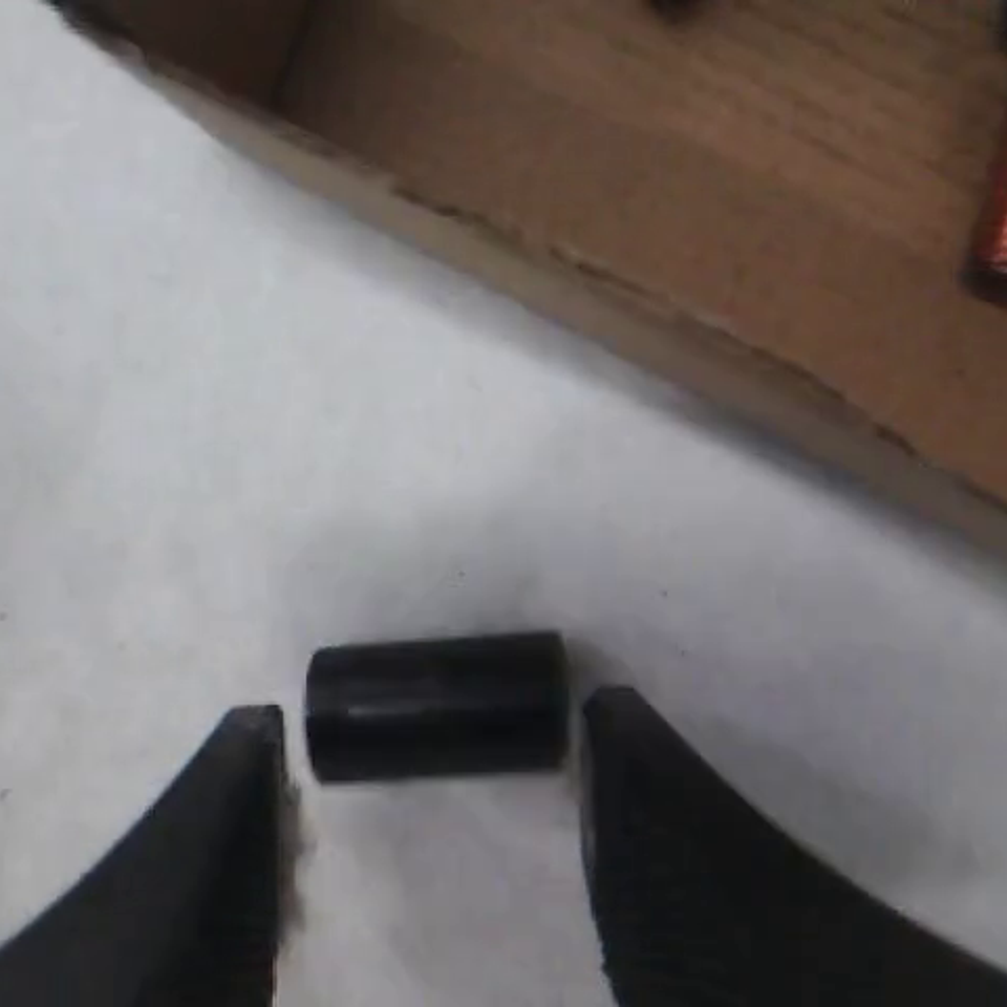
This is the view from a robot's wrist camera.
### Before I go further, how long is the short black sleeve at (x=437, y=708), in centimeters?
3.3 cm.

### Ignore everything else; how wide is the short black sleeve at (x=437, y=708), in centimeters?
1.7 cm.

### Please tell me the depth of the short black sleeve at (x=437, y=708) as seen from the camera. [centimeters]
12.6 cm.

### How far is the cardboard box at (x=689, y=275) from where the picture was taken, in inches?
5.3 in.

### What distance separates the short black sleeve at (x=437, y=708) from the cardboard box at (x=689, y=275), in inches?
2.5 in.

